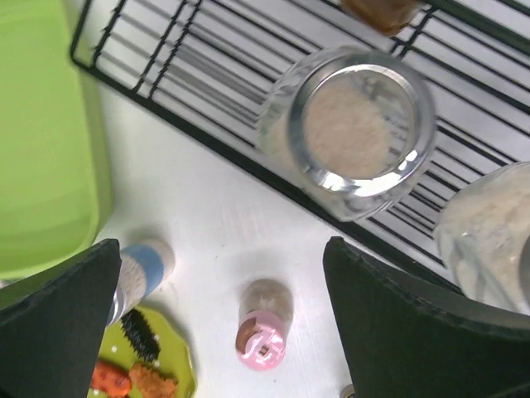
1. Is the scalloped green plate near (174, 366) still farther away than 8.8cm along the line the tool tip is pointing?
No
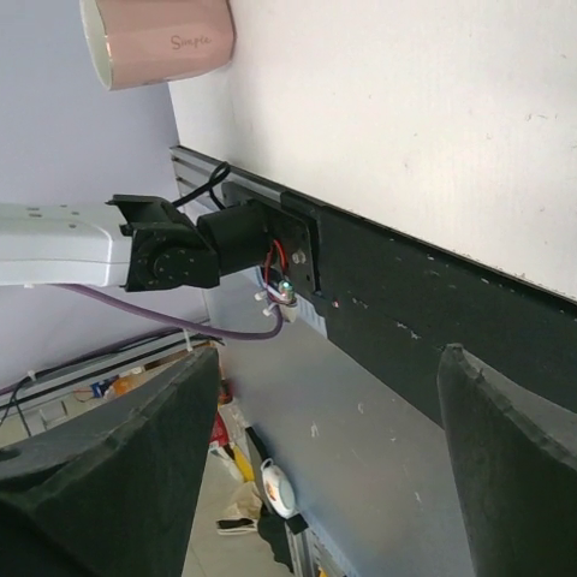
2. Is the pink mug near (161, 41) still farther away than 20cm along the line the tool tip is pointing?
Yes
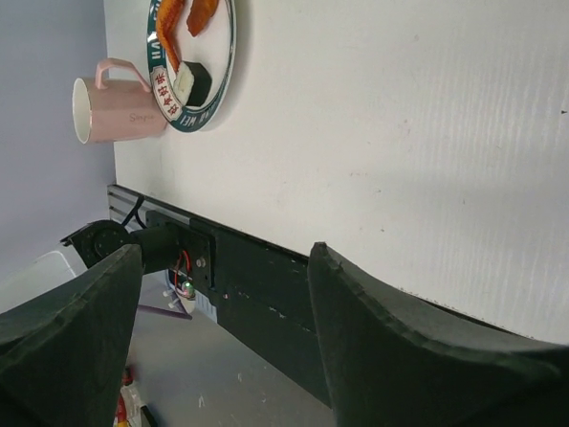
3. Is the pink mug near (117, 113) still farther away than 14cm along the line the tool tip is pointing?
Yes
